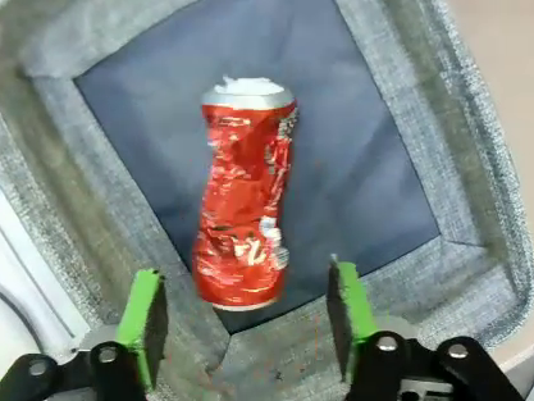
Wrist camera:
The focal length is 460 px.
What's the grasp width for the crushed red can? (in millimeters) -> Roughly 40 mm
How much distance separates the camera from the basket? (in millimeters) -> Roughly 256 mm
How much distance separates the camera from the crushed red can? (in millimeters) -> Roughly 235 mm
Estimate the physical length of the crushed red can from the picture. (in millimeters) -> Roughly 123 mm
